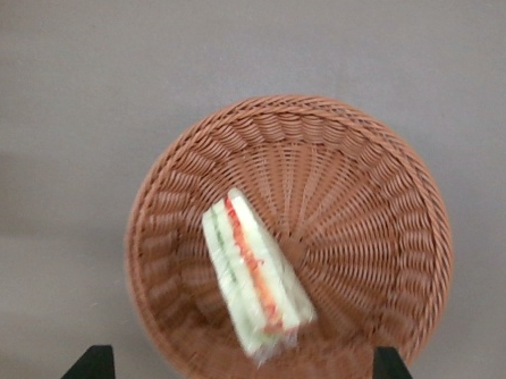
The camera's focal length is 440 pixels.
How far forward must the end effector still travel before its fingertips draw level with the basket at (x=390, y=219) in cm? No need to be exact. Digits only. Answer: 27
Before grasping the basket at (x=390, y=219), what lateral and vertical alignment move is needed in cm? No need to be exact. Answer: 12 right, 0 up
